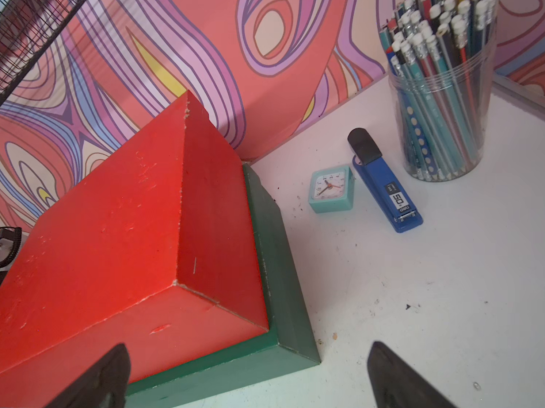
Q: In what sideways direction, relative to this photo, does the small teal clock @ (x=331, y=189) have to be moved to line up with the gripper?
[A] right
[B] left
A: [B] left
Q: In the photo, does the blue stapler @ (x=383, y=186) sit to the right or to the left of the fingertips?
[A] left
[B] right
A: [B] right
